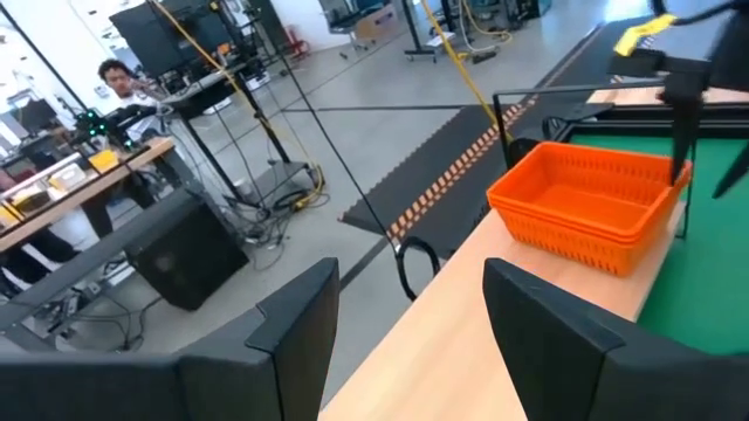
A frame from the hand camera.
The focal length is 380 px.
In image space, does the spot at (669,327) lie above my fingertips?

no

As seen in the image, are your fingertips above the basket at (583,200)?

no

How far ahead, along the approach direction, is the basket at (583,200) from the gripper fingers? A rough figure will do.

about 32 centimeters

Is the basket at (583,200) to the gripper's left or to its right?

right

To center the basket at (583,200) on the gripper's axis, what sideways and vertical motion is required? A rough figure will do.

right: 23 centimeters, down: 8 centimeters

